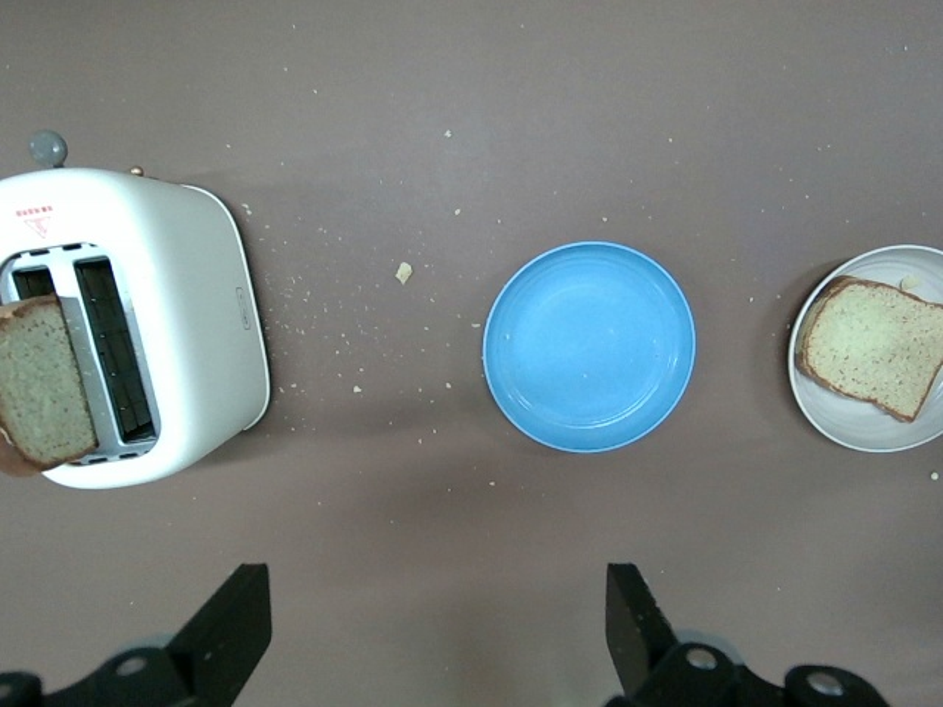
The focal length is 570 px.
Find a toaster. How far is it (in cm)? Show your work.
Pixel: (139, 254)
Opposite edges: (98, 170), (168, 474)
Size in pixels = √((168 - 98)² + (474 - 170)²) = 312 px
True size ≈ 21.2 cm
Depth = focal length · true size / size in pixels = 570 · 21.2 / 312 = 38.7 cm
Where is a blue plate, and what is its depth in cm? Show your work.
Pixel: (591, 324)
Opposite edges: (484, 346), (694, 346)
Size in pixels = 694 - 484 = 210 px
True size ≈ 19.8 cm
Depth = focal length · true size / size in pixels = 570 · 19.8 / 210 = 53.7 cm
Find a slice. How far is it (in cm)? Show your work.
Pixel: (870, 338)
Opposite edges: (850, 395), (897, 288)
Size in pixels = √((897 - 850)² + (395 - 288)²) = 117 px
True size ≈ 10.7 cm
Depth = focal length · true size / size in pixels = 570 · 10.7 / 117 = 52.1 cm
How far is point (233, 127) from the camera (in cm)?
51.5
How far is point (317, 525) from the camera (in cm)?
58.3
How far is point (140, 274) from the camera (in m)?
0.379
